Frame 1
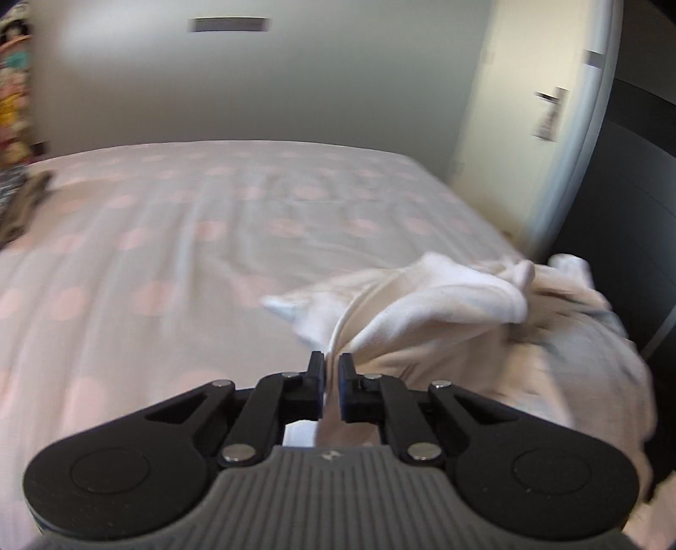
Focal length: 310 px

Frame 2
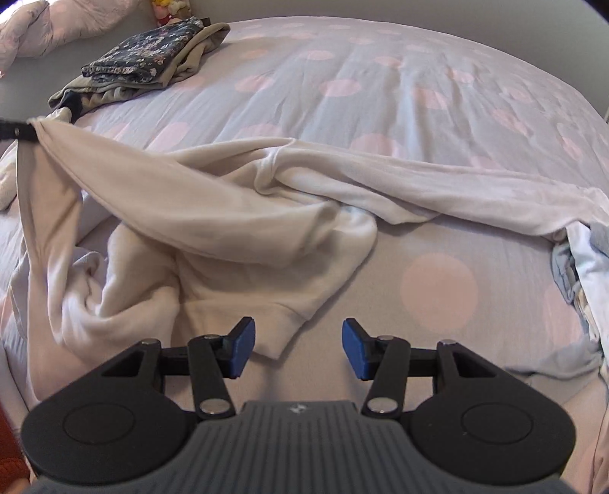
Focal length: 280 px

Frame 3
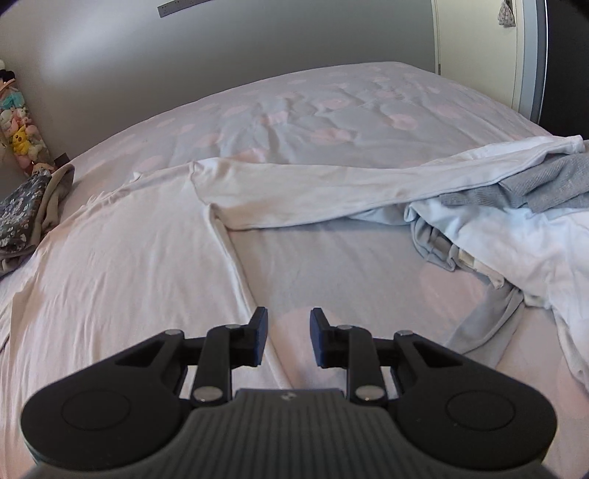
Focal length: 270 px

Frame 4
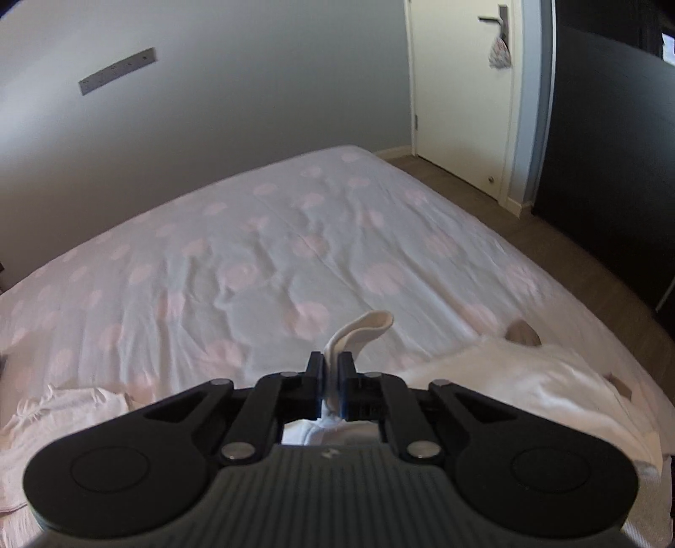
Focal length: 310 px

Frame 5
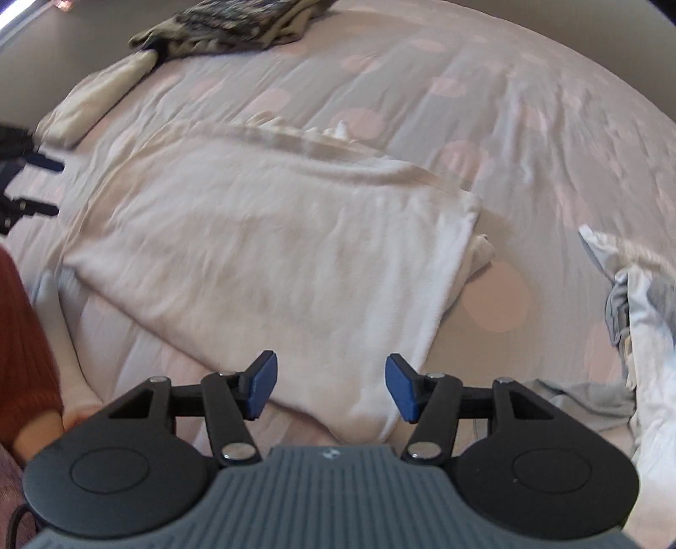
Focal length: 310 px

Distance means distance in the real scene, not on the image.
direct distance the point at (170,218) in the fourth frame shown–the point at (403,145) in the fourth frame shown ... 176.2 centimeters.
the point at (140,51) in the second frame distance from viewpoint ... 44.5 centimeters.
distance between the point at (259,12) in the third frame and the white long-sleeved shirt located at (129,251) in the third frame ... 173.0 centimeters.
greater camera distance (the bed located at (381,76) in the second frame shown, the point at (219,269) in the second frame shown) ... The bed located at (381,76) in the second frame shown.
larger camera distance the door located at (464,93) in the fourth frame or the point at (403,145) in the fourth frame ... The point at (403,145) in the fourth frame.
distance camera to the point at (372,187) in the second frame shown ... 26.5 centimeters.
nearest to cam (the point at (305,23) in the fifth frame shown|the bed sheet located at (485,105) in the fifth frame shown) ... The bed sheet located at (485,105) in the fifth frame shown.
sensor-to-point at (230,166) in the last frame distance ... 35.9 centimeters.
